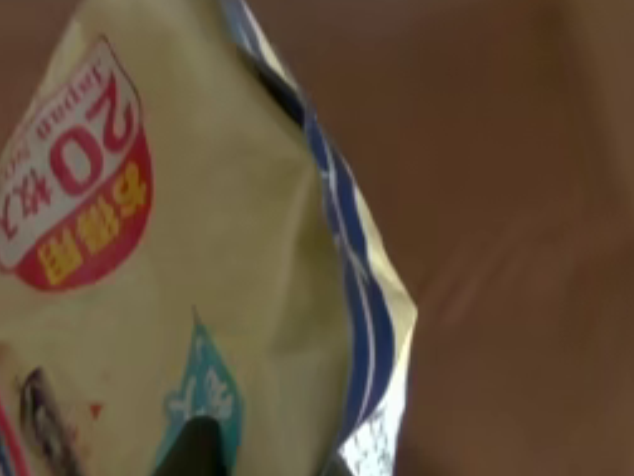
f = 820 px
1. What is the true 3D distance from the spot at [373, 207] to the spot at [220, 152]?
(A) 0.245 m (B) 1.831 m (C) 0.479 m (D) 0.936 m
(C)
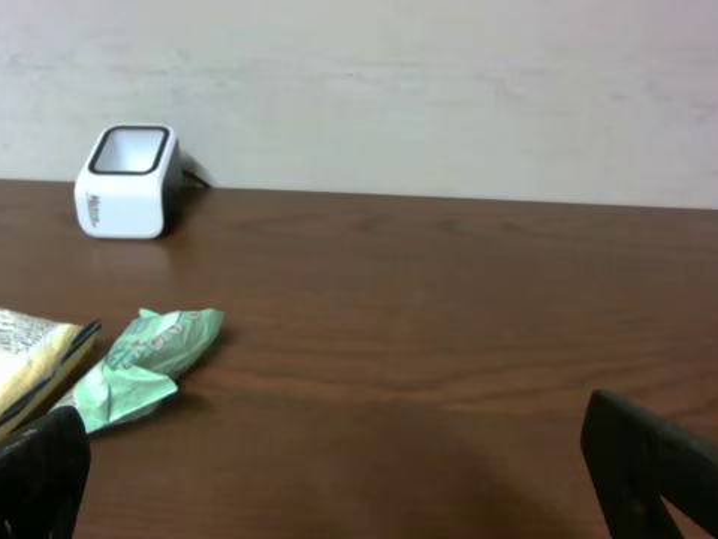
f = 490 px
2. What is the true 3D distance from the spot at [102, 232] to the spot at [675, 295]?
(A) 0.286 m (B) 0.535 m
(B)
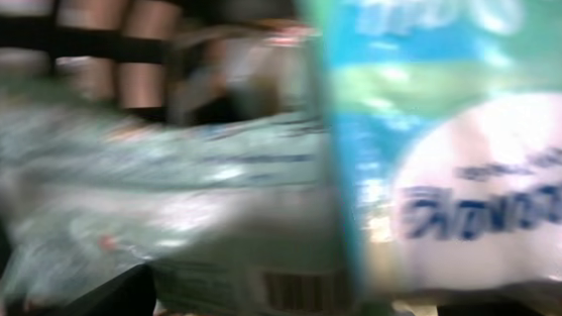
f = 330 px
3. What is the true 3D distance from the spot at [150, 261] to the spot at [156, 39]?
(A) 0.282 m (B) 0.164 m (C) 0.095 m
(C)
